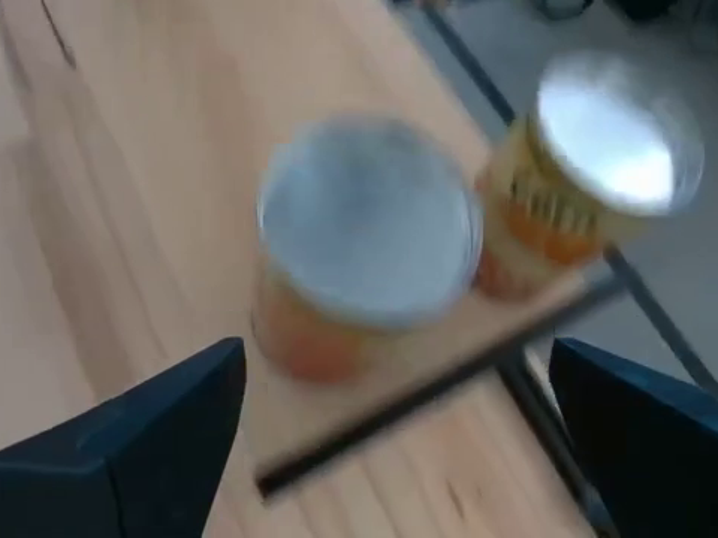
- camera depth of the spot at (545, 27): 1949 mm.
- measured depth of the spot at (190, 378): 82 mm.
- depth to the spot at (292, 23): 302 mm.
- depth of the spot at (232, 111): 266 mm.
- the spot at (284, 502) range from camera: 330 mm.
- measured depth of the spot at (135, 344): 349 mm.
- the spot at (494, 462) depth from viewpoint: 372 mm.
